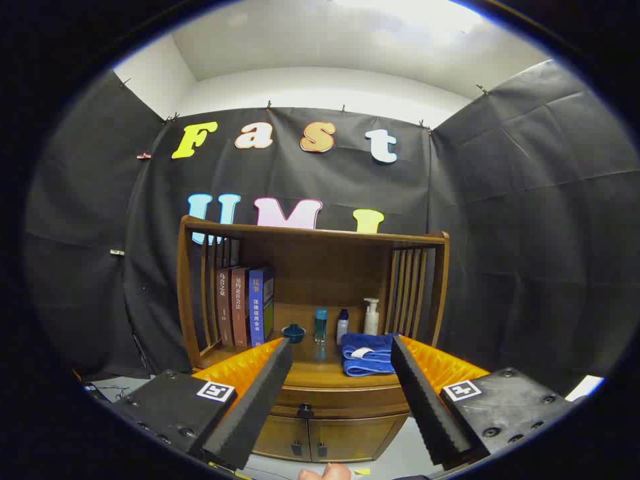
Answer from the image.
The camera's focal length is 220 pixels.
**Need depth of the teal bottle at column 321, row 325 from the camera. (in centimeters) Just the number.**
61.6

**Tell me the distance from the viewpoint to the small dark blue lidded dish at column 294, row 332. (in centimeters) Just the number.**
60.3

**Camera-to-countertop at column 318, row 373 range? (in centimeters) Just the number.**
43.1

**So how far away from us is the wooden hutch at column 311, row 233 in this picture? (in centimeters) Just the number.**
39.9

**quick q: the white pump bottle at column 371, row 317 under 81 centimeters from the cam?**
Yes

**distance the white pump bottle at column 371, row 317 and the wooden hutch at column 311, row 233
(in centimeters) Just the number.**
39.9

**What distance separates the folded blue towel at column 368, row 355 from the camera? (in centimeters) Just the number.**
43.4

**how far apart the small dark blue lidded dish at column 294, row 332 and the folded blue towel at column 368, row 355
(in centimeters) Just the number.**
25.4

